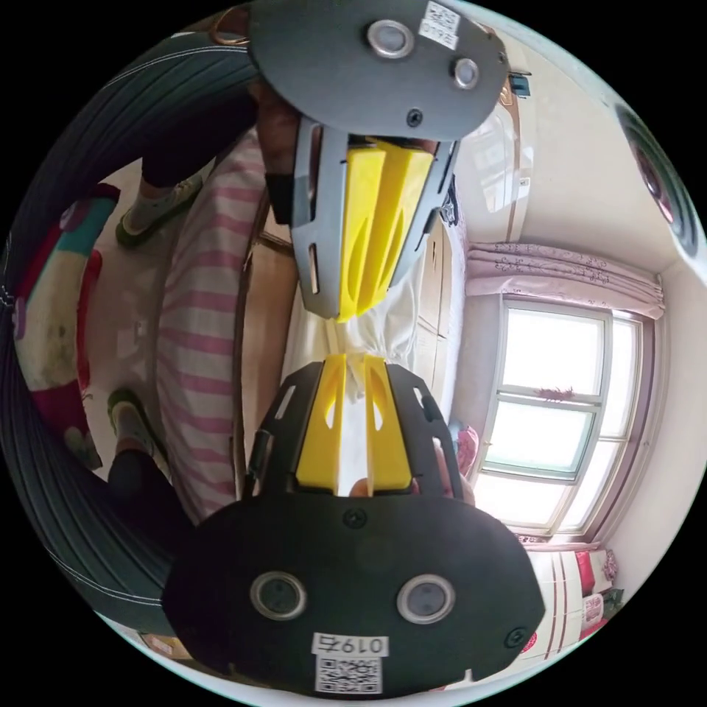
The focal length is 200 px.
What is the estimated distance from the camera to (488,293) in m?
2.590

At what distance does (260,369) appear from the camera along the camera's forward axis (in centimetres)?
21.4

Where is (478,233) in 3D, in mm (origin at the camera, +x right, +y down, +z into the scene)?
(1764, -1791, 2251)

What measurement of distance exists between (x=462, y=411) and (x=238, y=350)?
3.453m

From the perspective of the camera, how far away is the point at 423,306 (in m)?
0.751

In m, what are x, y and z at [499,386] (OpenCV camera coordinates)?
(2.464, 0.406, 2.930)

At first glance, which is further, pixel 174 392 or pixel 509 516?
pixel 509 516

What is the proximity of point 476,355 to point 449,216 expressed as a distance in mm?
2389

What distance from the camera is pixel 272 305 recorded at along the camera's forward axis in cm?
21.8

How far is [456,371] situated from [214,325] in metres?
3.125

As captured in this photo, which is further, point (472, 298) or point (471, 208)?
point (472, 298)

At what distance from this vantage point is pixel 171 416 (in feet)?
0.729

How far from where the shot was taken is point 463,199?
1.666 meters

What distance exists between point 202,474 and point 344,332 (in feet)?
0.929

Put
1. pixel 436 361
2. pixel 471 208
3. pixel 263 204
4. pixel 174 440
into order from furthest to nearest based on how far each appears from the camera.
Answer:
pixel 471 208 > pixel 436 361 > pixel 174 440 > pixel 263 204

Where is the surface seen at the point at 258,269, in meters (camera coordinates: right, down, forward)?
(-0.102, -0.100, 0.197)

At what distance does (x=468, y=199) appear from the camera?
5.407ft

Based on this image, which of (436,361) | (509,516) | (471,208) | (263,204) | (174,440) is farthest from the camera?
(509,516)

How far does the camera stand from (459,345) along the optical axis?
9.647ft

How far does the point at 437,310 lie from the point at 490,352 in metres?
2.465

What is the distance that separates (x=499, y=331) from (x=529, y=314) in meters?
0.783

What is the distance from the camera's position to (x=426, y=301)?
2.547ft

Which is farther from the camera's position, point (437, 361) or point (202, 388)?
point (437, 361)
